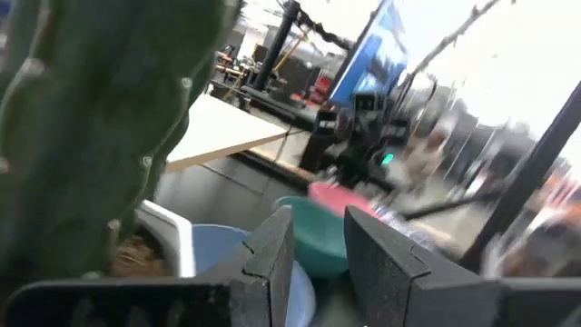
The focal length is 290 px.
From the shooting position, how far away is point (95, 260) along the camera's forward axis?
0.374ft

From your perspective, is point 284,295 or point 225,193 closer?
point 284,295

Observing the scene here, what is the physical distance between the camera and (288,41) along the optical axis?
1.258 m

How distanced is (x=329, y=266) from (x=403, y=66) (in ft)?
4.316

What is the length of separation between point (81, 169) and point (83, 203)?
0.013 metres

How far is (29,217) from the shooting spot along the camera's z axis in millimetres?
94

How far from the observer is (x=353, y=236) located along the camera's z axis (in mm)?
92

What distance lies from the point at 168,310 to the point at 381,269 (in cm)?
5.2

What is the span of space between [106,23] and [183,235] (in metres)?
0.135

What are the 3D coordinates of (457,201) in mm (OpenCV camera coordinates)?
(395, 83, 700)

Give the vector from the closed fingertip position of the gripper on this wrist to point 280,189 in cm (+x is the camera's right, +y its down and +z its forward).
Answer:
(-3.9, 3.6, 59.7)

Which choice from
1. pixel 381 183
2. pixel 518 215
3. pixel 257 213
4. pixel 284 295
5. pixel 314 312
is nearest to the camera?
pixel 284 295

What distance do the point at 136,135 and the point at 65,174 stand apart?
25 millimetres

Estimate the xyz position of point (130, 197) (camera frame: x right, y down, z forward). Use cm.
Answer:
(-6.1, 1.2, 11.0)

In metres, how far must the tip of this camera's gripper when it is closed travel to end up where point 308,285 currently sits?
0.213

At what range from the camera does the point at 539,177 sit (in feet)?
2.091

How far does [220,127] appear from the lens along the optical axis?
420 mm

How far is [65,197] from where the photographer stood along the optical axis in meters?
0.098

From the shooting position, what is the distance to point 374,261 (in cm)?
7.6

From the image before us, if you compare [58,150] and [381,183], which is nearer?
[58,150]

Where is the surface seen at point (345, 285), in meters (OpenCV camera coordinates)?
(0.080, 0.181, 0.446)

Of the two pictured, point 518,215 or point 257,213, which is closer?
point 257,213

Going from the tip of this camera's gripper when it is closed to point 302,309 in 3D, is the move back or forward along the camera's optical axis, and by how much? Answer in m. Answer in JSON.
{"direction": "forward", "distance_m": 0.158}

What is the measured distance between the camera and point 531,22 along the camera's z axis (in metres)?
3.050

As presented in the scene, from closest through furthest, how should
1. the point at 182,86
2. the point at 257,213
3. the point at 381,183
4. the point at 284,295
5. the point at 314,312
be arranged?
the point at 284,295, the point at 182,86, the point at 314,312, the point at 257,213, the point at 381,183

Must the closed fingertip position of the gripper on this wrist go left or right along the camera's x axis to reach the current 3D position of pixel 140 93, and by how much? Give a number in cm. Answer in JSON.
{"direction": "left", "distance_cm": 6.0}

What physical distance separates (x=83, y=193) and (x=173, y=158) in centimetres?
17.6
